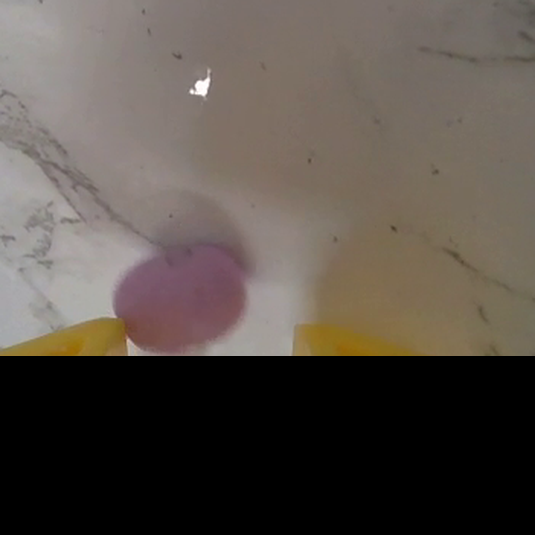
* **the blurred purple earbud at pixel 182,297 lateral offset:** left 4 mm
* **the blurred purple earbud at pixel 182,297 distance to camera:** 97 mm
